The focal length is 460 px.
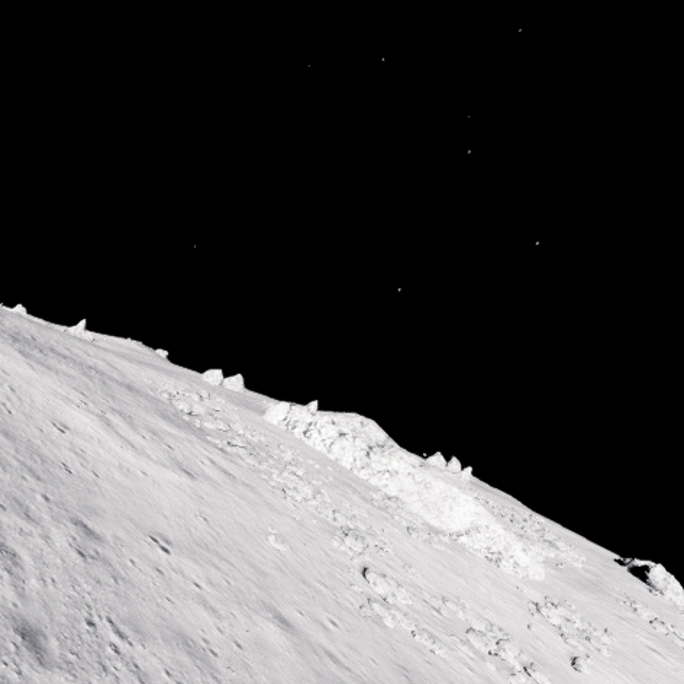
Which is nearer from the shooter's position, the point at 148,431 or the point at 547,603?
the point at 148,431

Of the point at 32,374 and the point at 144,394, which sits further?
the point at 144,394

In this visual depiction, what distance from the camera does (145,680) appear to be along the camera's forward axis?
886cm

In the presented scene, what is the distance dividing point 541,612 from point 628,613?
14.8 m

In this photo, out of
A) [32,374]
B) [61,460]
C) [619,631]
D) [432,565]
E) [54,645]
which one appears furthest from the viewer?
[619,631]

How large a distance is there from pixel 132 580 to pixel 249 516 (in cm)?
907

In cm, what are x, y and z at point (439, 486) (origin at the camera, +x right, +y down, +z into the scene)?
(743, 1141, 3781)

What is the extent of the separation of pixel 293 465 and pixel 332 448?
9.23 meters

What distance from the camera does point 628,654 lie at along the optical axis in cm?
3068

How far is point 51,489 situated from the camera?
12.6 m

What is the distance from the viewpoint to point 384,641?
1766cm

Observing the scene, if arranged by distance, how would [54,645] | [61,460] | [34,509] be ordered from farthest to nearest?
[61,460]
[34,509]
[54,645]

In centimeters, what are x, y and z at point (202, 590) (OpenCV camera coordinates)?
(-402, 705, 1301)

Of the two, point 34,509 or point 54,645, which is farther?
point 34,509

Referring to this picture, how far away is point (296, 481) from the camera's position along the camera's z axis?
91.6 ft

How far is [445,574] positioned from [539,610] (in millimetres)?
6446

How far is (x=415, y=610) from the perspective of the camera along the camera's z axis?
21777 millimetres

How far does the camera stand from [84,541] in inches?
449

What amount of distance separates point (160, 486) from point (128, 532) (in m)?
4.35

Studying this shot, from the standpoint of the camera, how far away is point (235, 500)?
20.8 metres

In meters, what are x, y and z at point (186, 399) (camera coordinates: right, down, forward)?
(-11.84, 4.40, 33.98)

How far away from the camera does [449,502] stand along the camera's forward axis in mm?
36989

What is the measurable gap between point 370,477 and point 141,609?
28944 millimetres
